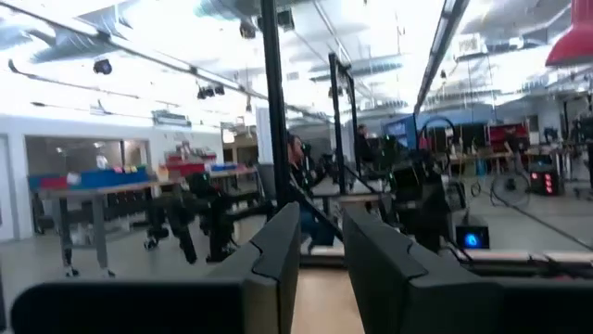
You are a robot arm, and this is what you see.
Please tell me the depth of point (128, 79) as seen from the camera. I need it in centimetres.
518.6 centimetres

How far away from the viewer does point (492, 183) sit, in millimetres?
5022 millimetres

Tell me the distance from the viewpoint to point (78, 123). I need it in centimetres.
495.2 centimetres

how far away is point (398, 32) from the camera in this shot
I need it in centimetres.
431.3 centimetres

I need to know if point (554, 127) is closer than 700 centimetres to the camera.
yes

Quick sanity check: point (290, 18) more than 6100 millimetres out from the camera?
no

